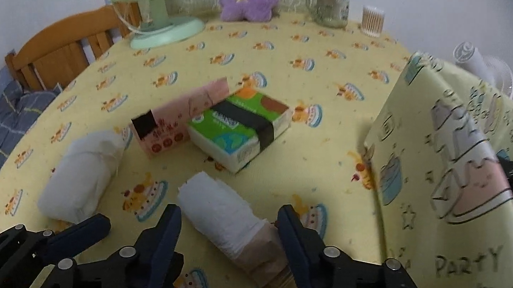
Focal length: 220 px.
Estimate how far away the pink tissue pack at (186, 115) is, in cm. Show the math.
Physical size ≈ 9.0 cm
Endpoints: (138, 140), (229, 94)
Apparent size = sqrt((229 - 138)^2 + (140 - 94)^2) = 102 px
Distance from the camera = focal length * physical size / apparent size = 220 * 9.0 / 102 = 19.4 cm
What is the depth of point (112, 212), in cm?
14.9
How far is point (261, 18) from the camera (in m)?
0.42
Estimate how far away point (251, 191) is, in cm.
15.3
